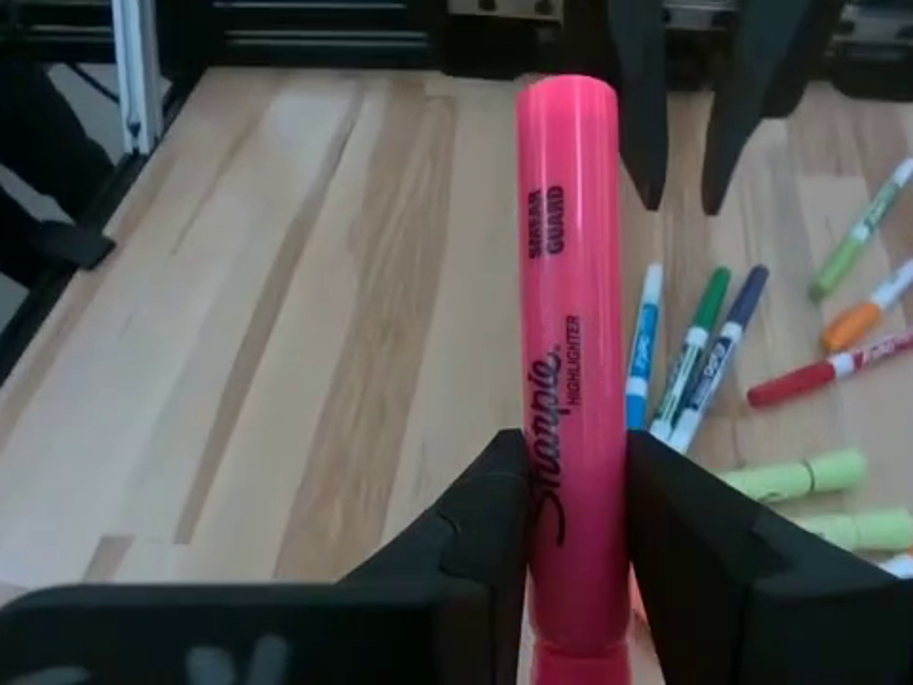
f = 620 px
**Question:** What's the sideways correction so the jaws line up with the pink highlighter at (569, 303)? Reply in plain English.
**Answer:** The TCP must translate sideways to align with the pink highlighter at (569, 303), by 0.002 meters to the left.

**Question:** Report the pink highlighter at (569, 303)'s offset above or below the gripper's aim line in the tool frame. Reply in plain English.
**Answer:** The vertical component of the pink highlighter at (569, 303)'s offset from the gripper axis, in the wrist image, is 0.027 meters up.

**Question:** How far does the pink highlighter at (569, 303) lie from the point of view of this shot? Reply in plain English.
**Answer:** From the viewpoint of this photo, the pink highlighter at (569, 303) is 0.099 meters away.

